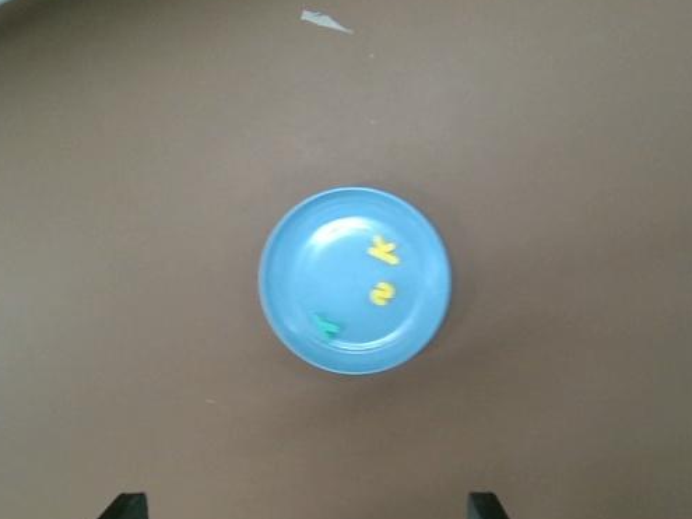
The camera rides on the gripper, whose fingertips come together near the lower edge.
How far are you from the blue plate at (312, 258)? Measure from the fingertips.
17.1 in
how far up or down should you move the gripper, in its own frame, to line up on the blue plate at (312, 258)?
up 2.8 in
